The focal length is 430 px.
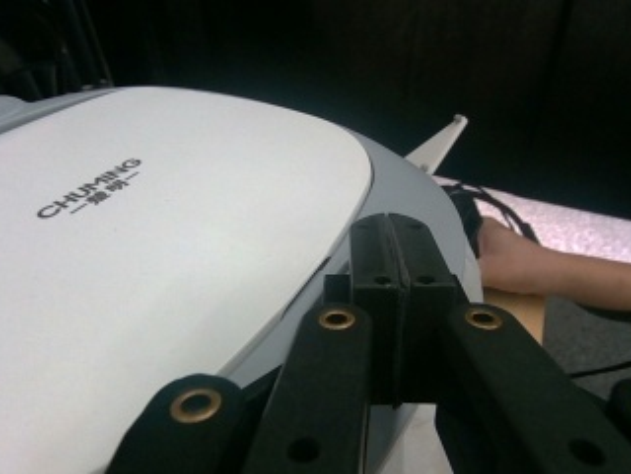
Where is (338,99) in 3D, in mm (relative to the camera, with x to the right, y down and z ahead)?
(69, -408, 1271)

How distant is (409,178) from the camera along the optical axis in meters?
0.165

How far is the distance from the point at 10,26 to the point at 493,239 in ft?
3.482

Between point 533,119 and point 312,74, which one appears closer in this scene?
point 533,119

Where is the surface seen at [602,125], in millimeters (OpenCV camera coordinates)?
(695, -270, 985)

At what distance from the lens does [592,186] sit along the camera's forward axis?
42.60 inches

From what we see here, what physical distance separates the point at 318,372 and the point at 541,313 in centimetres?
42.6

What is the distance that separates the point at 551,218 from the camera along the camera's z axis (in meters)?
1.120

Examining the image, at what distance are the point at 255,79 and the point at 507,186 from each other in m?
0.841

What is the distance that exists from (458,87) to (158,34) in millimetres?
989

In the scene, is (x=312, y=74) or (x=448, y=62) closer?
(x=448, y=62)

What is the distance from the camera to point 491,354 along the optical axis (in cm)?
6.2

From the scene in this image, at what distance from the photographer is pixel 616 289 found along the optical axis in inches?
14.07

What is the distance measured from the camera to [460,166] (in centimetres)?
122.2

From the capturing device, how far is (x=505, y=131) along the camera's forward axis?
1.099m

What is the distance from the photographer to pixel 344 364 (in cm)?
6.2

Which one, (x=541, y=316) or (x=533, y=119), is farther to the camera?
(x=533, y=119)

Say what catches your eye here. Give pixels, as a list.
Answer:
- white lid (125, 245)
